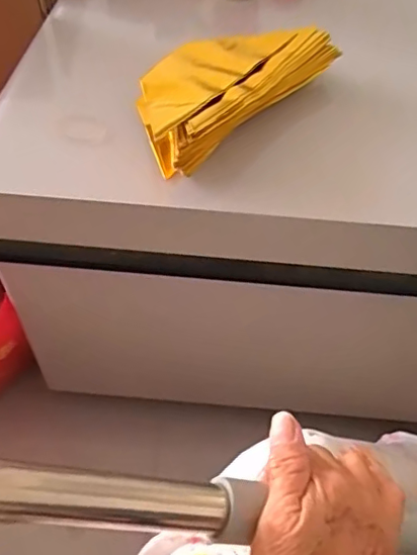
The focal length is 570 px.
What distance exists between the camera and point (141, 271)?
20.95 inches

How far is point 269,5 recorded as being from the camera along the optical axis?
2.459 ft

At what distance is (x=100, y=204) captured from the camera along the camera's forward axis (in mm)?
478

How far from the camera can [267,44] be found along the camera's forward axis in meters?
0.544

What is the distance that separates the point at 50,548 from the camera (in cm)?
96.3

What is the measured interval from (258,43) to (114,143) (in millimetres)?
175

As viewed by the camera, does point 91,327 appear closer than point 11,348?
Yes

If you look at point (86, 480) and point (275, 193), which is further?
point (275, 193)

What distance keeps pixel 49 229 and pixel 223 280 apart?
0.163 m

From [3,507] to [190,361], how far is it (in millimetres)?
379

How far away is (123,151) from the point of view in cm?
50.9

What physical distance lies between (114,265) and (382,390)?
1.163 feet

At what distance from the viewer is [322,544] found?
28.4 centimetres

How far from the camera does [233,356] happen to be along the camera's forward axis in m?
0.620

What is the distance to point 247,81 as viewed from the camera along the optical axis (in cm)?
51.4

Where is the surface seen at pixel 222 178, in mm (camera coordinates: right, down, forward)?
(13, -97, 547)

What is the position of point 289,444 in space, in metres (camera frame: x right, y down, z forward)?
(0.044, 0.090, 0.310)

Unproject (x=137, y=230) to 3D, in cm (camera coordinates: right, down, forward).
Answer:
(-6.2, -4.1, 49.8)

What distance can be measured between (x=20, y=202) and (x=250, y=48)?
25.9 centimetres

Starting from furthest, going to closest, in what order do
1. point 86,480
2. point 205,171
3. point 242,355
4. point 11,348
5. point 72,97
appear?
point 72,97, point 11,348, point 242,355, point 205,171, point 86,480

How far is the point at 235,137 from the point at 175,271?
0.151 m

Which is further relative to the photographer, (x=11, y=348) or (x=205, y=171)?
(x=11, y=348)

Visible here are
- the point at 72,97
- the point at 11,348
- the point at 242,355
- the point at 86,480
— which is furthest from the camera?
the point at 72,97
